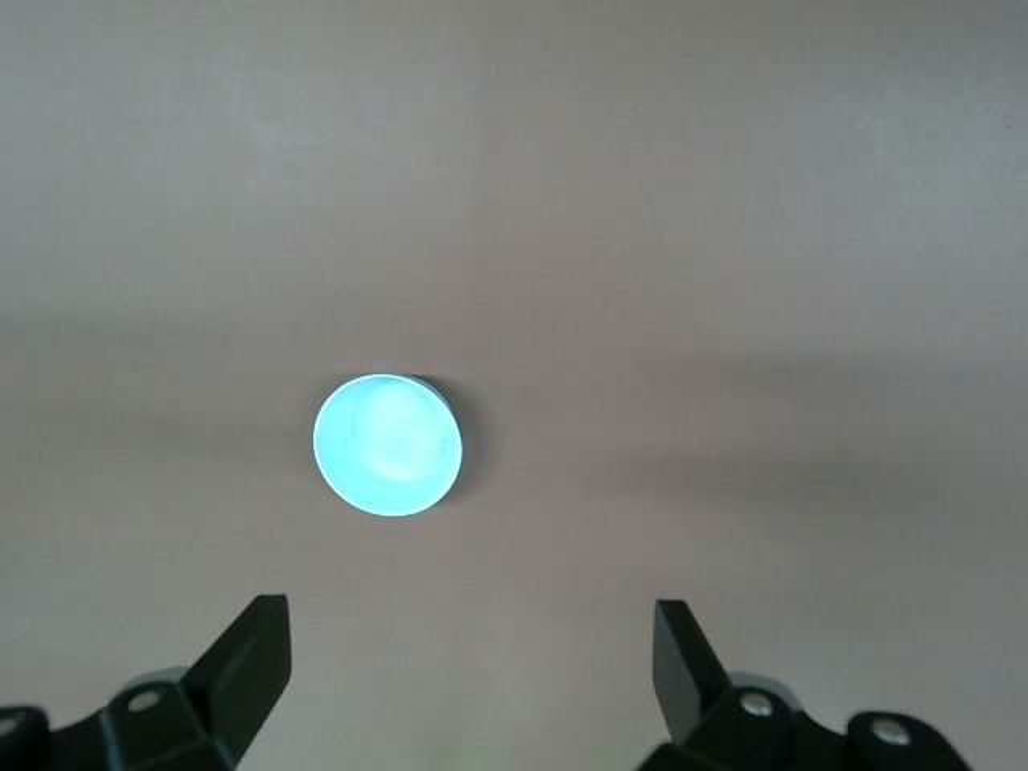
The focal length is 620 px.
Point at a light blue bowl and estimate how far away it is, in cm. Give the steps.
Location: (387, 434)
Opposite edges: (314, 445), (461, 445)
Size in the image = 461 - 314 = 147 px
Real size ≈ 11.9 cm
Depth = focal length × real size / size in the image = 620 × 11.9 / 147 = 50.2 cm
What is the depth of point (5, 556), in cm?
58.5
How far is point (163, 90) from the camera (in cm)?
46.8
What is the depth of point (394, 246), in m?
0.491
